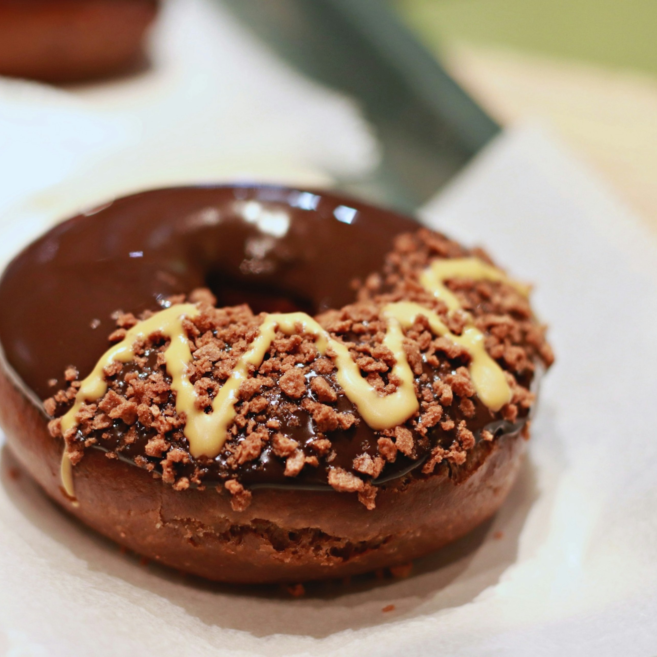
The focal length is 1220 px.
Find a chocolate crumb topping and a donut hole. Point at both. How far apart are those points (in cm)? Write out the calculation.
Chocolate crumb topping: at (312, 394), depth ≈ 18.3 cm
Donut hole: at (257, 295), depth ≈ 21.9 cm
Offset in the image plane ≈ 1.9 cm
Depth offset = 21.9 - 18.3 = 3.6 cm
Straight-line distance = sqrt(offset in the image plane^2 + depth offset^2) = sqrt(1.9^2 + 3.6^2) = 4.1 cm
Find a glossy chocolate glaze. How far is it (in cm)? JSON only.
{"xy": [183, 262], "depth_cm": 20.9}
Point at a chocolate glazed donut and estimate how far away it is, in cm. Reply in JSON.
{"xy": [230, 482], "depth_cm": 17.6}
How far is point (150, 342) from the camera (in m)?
0.188
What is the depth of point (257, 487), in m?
0.178
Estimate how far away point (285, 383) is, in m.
0.182
